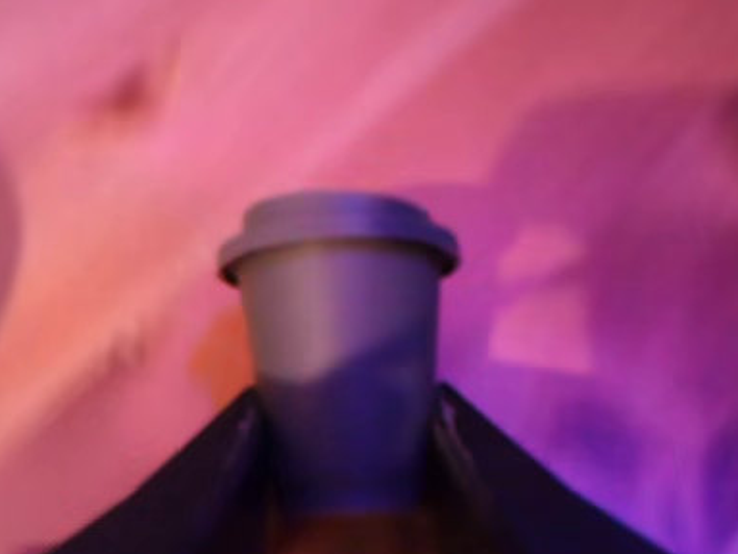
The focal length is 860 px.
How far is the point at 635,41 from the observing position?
7.13 inches

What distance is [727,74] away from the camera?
177mm

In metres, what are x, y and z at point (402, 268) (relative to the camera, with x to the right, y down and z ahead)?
(0.004, -0.001, 0.111)

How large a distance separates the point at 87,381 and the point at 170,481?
56 millimetres

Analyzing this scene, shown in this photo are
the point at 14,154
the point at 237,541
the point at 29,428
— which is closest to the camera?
the point at 237,541

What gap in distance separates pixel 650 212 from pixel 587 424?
43 millimetres

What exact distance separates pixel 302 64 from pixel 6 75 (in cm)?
6.3

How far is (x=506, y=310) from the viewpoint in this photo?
0.153m

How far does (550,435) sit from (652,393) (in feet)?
0.061

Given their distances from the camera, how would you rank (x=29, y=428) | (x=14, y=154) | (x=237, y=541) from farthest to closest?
1. (x=14, y=154)
2. (x=29, y=428)
3. (x=237, y=541)

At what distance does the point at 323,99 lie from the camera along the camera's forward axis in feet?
0.571

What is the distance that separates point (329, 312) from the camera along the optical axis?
108mm

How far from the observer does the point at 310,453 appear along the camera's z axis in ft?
0.357

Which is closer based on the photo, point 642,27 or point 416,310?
point 416,310

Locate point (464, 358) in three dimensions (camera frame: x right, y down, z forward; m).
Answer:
(0.016, 0.014, 0.149)

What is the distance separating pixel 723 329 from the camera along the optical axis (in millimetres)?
152

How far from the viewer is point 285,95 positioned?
0.572 feet

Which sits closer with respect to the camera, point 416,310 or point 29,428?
point 416,310

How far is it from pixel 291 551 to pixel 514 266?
0.203 ft

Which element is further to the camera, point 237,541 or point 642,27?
point 642,27

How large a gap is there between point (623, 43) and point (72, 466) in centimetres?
13.4

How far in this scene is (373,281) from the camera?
10.8cm

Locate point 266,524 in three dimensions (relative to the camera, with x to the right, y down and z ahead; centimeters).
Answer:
(-1.4, 3.3, 11.8)
